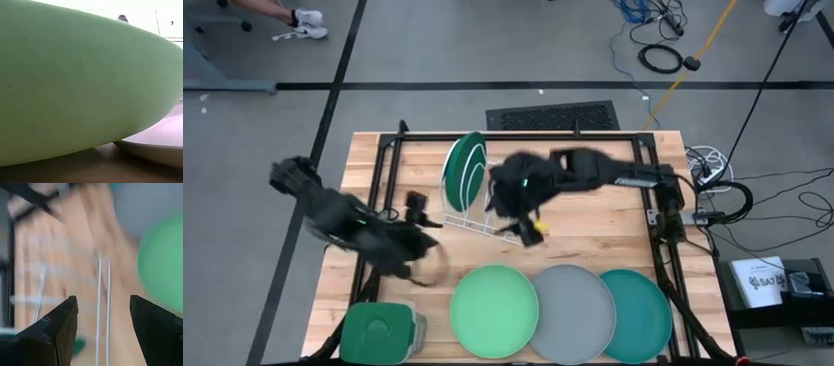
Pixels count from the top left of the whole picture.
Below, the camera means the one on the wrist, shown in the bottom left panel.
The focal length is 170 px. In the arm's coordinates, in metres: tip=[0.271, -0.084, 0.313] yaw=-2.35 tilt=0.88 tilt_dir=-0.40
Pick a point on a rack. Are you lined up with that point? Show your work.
Rack: at (103, 310)
Spot straight below the gripper: (153, 340)
Error right in the picture ~ -0.115 m
Error up in the picture ~ 0.081 m
Picture right, in the arm's axes = (cos(yaw), sin(yaw)) = (cos(-2.35), sin(-2.35)) = (-0.703, -0.711)
Picture up, in the arm's axes = (-sin(yaw), cos(yaw)) = (0.711, -0.703)
Move = error right * picture right + error up * picture up = -0.115 * (-0.703, -0.711) + 0.081 * (0.711, -0.703) = (0.138, 0.025) m
Goal = tip + move = (0.271, -0.084) + (0.138, 0.025) = (0.409, -0.059) m
Length of the move = sqrt(0.138**2 + 0.025**2) = 0.140 m
Lined up (within 0.02 m)? 0.140 >= 0.02, so no
